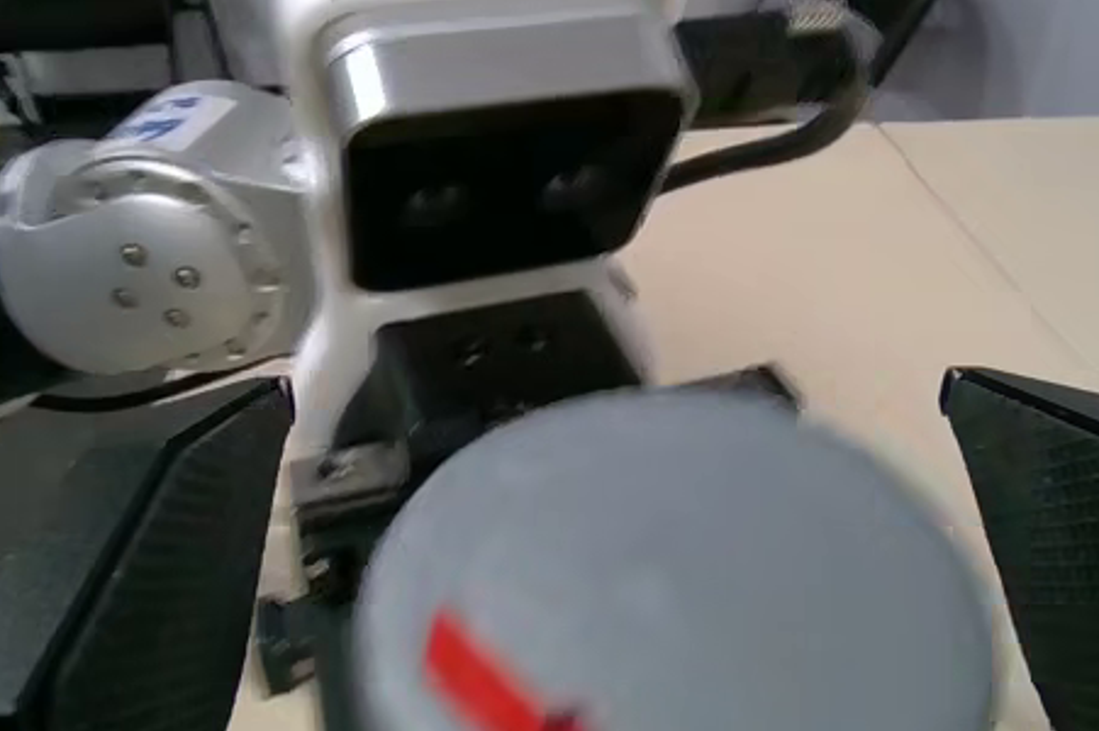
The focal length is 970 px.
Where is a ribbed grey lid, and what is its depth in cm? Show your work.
Position in the image: (695, 568)
Edge pixels: (356, 654), (990, 654)
Apparent span = 990 - 356 = 634 px
Physical span ≈ 5.1 cm
Distance from the camera = focal length * physical span / apparent span = 970 * 5.1 / 634 = 7.8 cm
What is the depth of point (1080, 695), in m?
0.08
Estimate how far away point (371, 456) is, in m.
0.14
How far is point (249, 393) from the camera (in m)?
0.09
